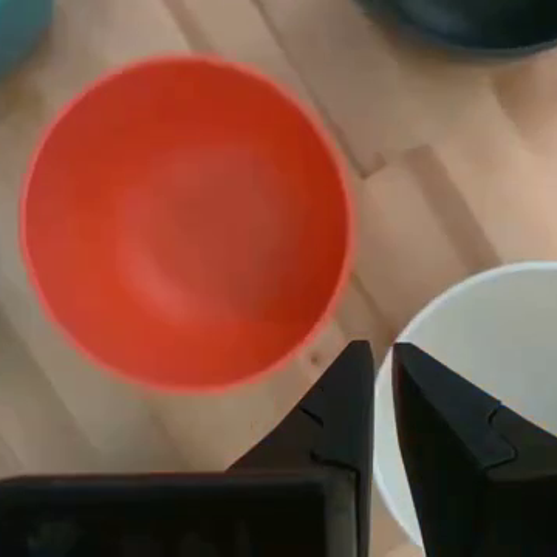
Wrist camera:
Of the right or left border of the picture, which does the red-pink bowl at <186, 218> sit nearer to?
Left

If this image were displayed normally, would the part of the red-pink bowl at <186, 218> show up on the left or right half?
Left

